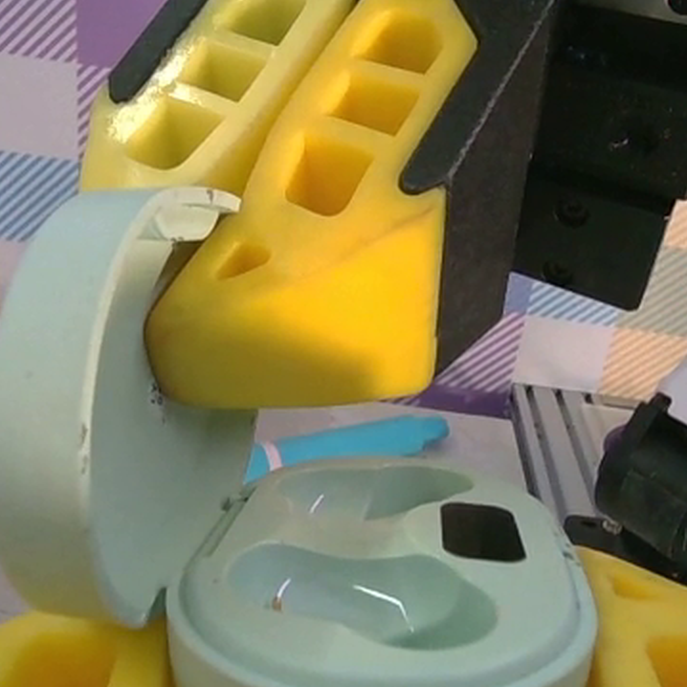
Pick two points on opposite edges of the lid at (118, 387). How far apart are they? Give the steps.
Actual span ≈ 3.9 cm
Edges: (118, 192), (118, 622)
Span in the image = 622 - 192 = 430 px
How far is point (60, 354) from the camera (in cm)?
6.1
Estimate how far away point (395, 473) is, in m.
0.091
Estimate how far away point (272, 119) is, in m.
0.096
